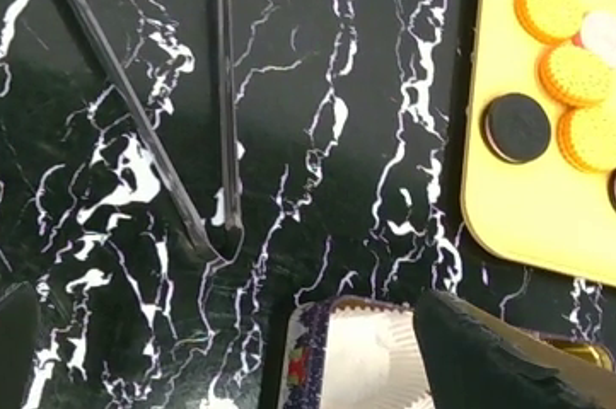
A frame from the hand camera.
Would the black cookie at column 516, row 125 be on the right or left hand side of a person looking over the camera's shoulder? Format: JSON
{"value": "right"}
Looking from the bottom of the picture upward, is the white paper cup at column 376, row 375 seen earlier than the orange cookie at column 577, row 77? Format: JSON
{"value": "yes"}
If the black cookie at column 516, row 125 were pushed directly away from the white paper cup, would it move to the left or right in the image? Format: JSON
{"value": "right"}
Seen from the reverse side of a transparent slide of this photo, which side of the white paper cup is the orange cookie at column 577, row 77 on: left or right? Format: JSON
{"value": "left"}
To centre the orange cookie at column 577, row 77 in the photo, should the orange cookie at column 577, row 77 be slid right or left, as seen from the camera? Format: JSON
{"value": "left"}
